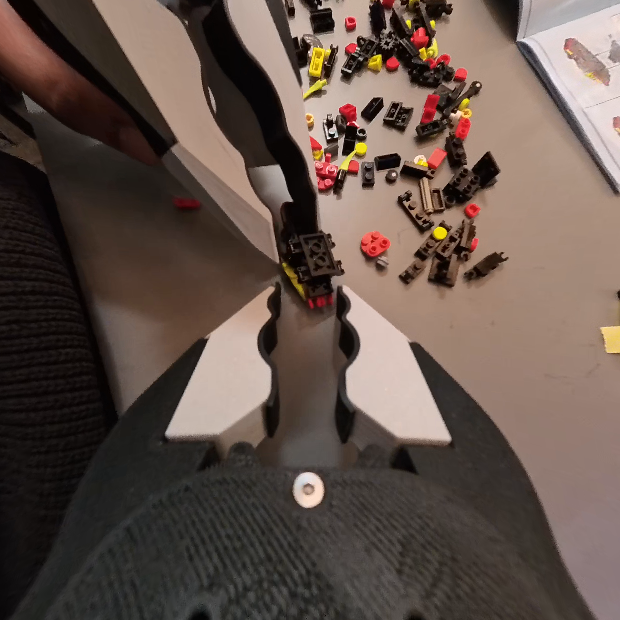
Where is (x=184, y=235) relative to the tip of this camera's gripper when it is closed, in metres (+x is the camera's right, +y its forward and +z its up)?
(-0.081, 0.016, 0.034)

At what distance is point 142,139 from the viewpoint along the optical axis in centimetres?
11.4

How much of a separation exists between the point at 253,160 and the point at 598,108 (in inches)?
9.54

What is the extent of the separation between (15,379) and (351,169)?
0.21 m

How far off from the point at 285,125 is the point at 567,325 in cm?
19.7

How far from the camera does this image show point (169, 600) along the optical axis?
0.04 meters

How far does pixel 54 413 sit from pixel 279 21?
0.20m

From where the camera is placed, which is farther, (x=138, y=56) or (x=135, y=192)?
(x=135, y=192)

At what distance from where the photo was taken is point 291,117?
11.9cm

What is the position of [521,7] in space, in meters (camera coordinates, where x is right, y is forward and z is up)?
(0.149, 0.183, 0.213)

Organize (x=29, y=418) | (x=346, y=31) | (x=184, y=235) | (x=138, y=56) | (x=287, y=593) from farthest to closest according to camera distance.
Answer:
(x=346, y=31), (x=184, y=235), (x=29, y=418), (x=138, y=56), (x=287, y=593)

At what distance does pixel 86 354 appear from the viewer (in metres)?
0.13

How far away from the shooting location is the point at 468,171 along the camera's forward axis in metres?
0.17

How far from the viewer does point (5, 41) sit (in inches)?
3.48

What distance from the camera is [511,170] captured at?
177 millimetres

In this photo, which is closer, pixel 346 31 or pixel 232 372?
pixel 232 372

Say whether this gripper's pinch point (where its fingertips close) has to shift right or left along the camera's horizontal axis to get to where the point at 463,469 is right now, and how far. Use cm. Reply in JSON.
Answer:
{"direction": "right", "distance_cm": 3.3}

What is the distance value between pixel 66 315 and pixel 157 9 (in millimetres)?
131

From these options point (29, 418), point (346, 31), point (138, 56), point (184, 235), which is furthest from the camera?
point (346, 31)

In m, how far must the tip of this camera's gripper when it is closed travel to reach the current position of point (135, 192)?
0.13

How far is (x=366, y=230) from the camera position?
0.17 m

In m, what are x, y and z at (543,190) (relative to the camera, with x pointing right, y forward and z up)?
(0.157, 0.175, 0.081)

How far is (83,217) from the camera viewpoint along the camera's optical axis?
17.0 cm

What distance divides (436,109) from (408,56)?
4.7cm

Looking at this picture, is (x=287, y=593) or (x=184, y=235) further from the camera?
(x=184, y=235)

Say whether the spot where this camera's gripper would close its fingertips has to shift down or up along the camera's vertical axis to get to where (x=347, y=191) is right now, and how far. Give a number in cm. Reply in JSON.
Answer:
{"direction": "up", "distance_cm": 6.5}

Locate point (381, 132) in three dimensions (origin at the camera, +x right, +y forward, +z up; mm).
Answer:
(50, 182, 124)
